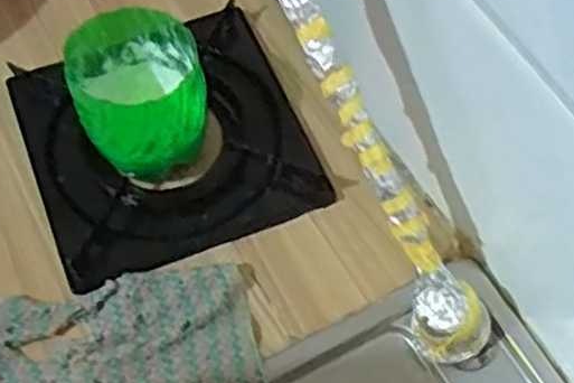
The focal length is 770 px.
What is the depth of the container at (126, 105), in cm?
55.9
